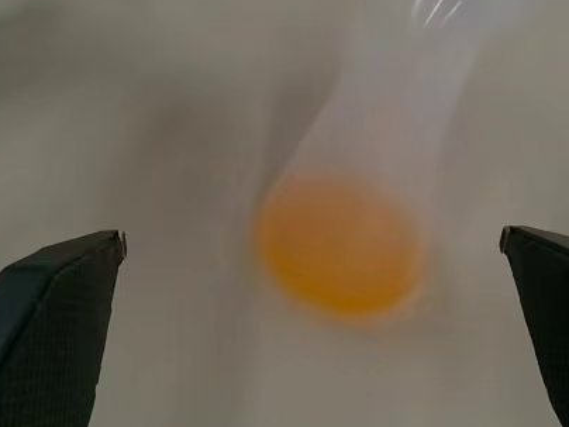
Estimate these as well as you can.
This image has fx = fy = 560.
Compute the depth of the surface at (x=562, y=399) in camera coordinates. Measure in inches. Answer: 3.1 inches
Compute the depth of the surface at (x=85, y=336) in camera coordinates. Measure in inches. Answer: 3.2 inches
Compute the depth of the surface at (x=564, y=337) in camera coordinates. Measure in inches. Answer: 3.1 inches
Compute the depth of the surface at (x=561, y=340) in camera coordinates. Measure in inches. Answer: 3.1 inches
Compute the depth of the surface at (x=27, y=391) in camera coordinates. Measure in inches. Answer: 2.5 inches
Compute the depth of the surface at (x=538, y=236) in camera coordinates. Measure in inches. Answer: 3.5 inches
